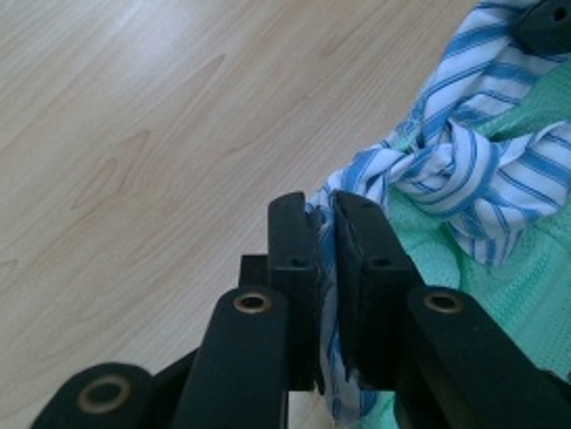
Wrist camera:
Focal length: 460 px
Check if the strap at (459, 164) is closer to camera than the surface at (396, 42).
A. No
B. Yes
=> B
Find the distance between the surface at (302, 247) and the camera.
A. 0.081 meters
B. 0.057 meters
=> A
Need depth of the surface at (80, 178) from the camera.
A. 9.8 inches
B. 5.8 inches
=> A
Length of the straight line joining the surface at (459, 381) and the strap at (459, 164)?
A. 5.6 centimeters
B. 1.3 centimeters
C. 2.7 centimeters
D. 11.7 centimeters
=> A
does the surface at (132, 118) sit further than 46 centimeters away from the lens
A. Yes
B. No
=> B
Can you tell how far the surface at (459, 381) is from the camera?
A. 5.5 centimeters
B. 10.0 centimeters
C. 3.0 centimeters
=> A
